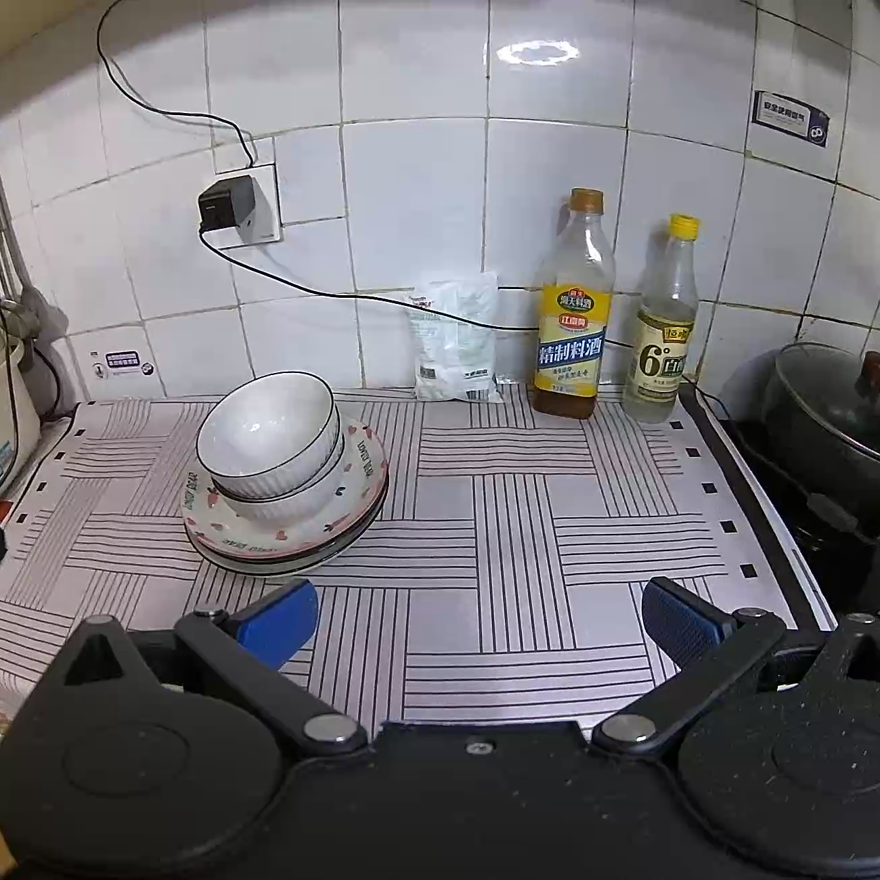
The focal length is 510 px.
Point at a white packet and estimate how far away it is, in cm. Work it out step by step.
Position in the image: (456, 339)
Opposite edges: (448, 272), (452, 399)
Size in the image = sqrt((452 - 448)^2 + (399 - 272)^2) = 127 px
Physical size: about 14.9 cm
Distance from the camera = focal length * physical size / size in the image = 510 * 14.9 / 127 = 59.8 cm
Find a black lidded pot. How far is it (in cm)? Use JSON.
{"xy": [852, 427], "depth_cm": 42.8}
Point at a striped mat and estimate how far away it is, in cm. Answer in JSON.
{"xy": [520, 501], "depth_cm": 48.2}
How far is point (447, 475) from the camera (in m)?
0.508
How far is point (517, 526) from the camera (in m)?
0.460
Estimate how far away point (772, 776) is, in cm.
4.3
